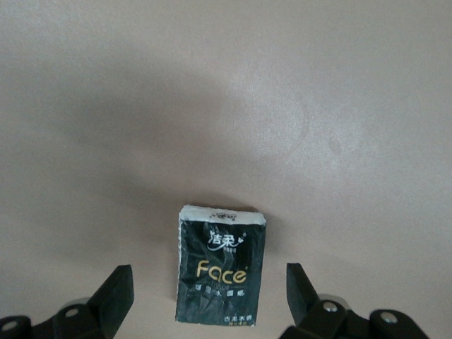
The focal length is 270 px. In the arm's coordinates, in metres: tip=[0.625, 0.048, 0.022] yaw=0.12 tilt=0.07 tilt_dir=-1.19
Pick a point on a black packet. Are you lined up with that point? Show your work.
Black packet: at (219, 274)
Where the gripper would land: (209, 270)
Offset right in the picture ≈ 0.006 m
Offset up in the picture ≈ 0.000 m
Picture right, in the arm's axes = (cos(yaw), sin(yaw)) = (cos(0.12), sin(0.12)) = (0.993, 0.120)
Picture up, in the arm's axes = (-sin(yaw), cos(yaw)) = (-0.120, 0.993)
Move = offset right * picture right + offset up * picture up = 0.006 * (0.993, 0.120) + 0.000 * (-0.120, 0.993) = (0.006, 0.001) m
New position = tip + move = (0.625, 0.048) + (0.006, 0.001) = (0.631, 0.049) m
Length of the move = sqrt(0.006^2 + 0.001^2) = 0.006 m
Lined up (within 0.02 m)? 0.006 < 0.02, so yes
